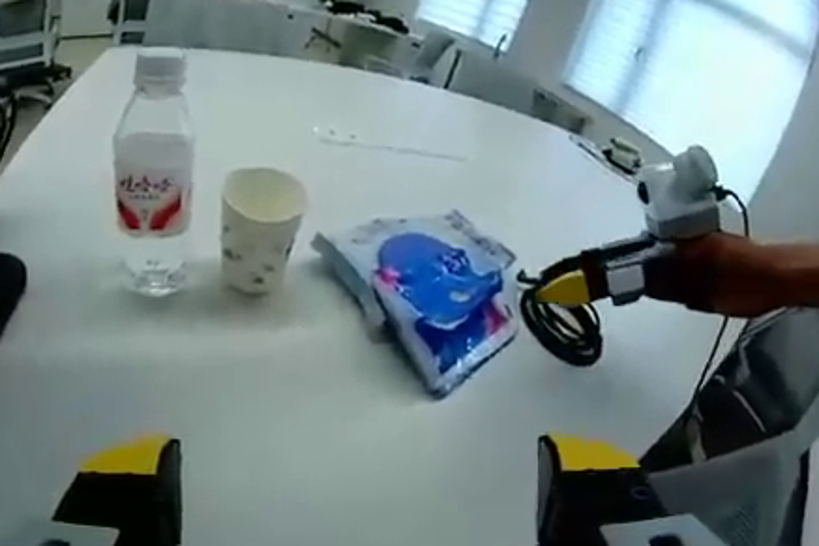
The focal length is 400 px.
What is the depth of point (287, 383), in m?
0.252
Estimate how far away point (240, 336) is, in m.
0.268
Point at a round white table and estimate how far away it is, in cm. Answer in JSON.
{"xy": [310, 443], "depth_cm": 22.3}
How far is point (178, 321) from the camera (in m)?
0.260
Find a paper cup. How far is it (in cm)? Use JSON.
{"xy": [261, 227], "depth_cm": 25.0}
